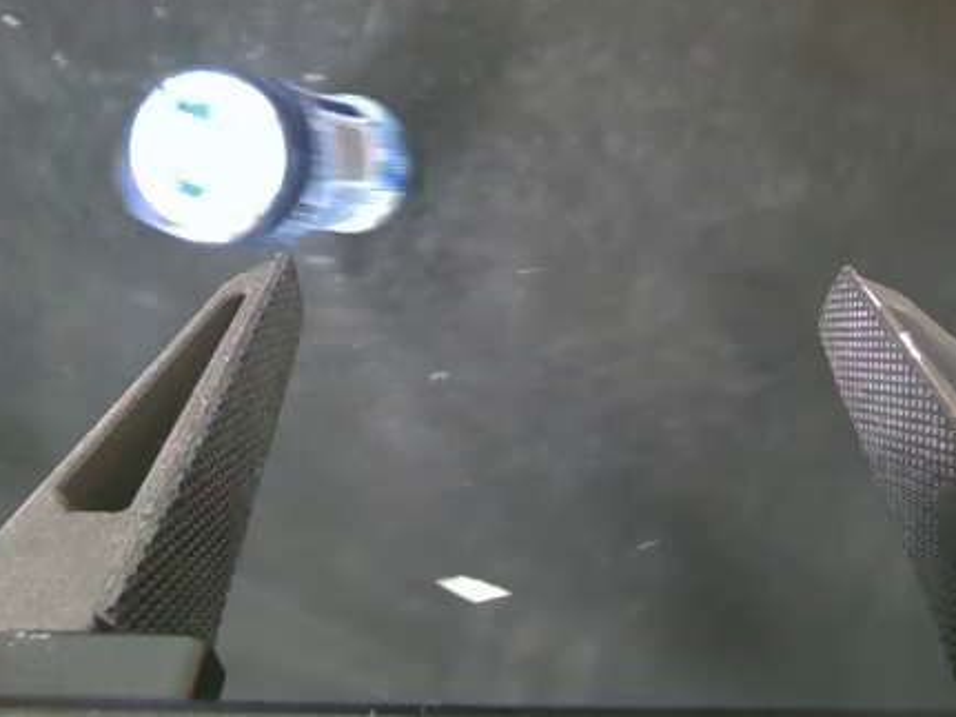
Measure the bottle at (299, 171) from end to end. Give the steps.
True size ≈ 9.2 cm
Edges: (125, 143), (405, 188)
Apparent size = sqrt((405 - 125)^2 + (188 - 143)^2) = 284 px
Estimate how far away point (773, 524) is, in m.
0.243
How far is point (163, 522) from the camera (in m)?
0.082
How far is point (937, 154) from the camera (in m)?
0.214
